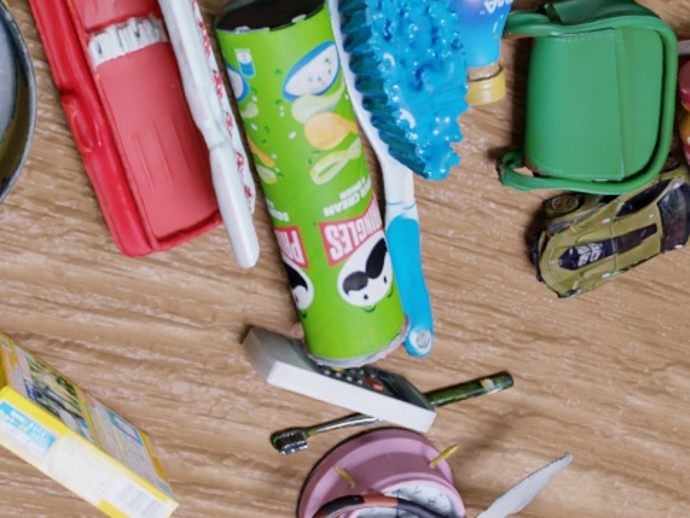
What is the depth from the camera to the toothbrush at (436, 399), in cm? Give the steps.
Edges: (271, 446), (514, 380)
True size across the line of sight: about 17.9 cm
Size in the image = sqrt((514 - 271)^2 + (446 - 380)^2) = 252 px
Focal length: about 1310 px
Distance = focal length * true size / size in the image = 1310 * 17.9 / 252 = 93.1 cm
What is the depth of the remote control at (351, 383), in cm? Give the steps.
Edges: (245, 349), (436, 415)
True size across the line of sight: about 13.6 cm
Size in the image = sqrt((436 - 245)^2 + (415 - 349)^2) = 202 px
Distance = focal length * true size / size in the image = 1310 * 13.6 / 202 = 88.2 cm
